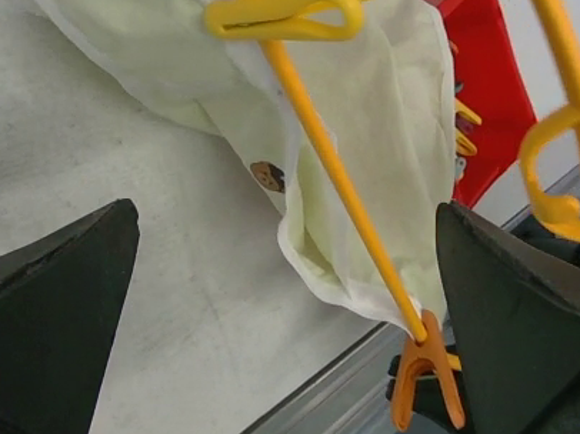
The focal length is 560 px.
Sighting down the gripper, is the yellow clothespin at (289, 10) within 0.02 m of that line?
Nope.
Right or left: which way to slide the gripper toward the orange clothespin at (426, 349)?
right
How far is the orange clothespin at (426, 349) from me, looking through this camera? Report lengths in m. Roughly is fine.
0.27
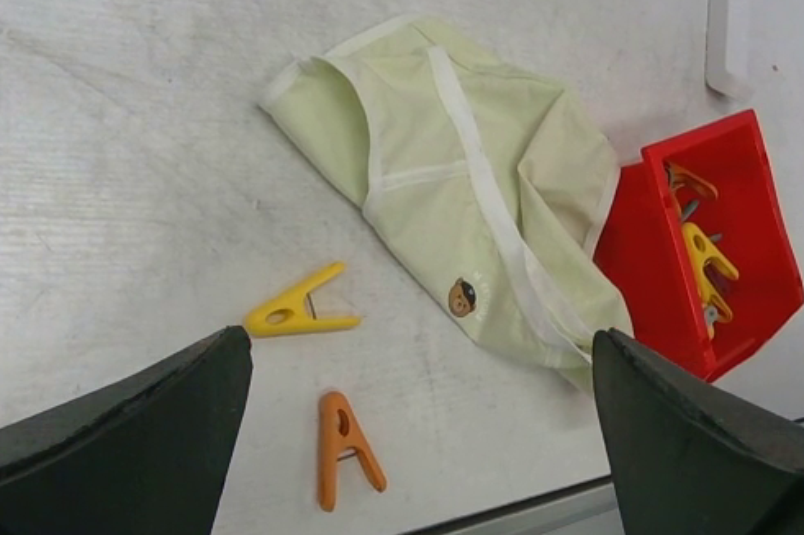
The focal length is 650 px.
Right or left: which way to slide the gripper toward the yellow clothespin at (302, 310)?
left
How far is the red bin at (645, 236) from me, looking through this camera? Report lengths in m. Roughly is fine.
0.40
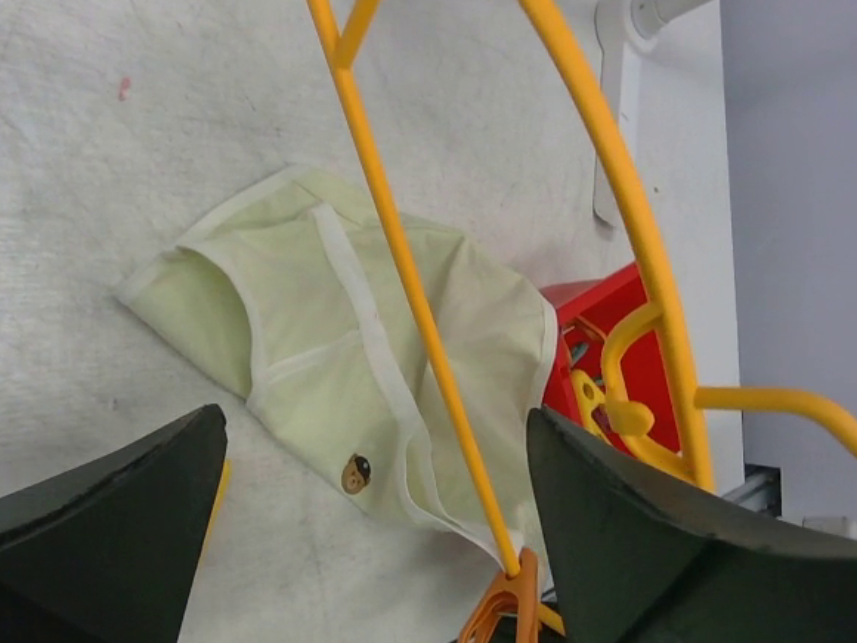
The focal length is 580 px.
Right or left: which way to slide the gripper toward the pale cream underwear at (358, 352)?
left
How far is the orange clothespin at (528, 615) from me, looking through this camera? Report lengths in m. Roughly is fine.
0.25
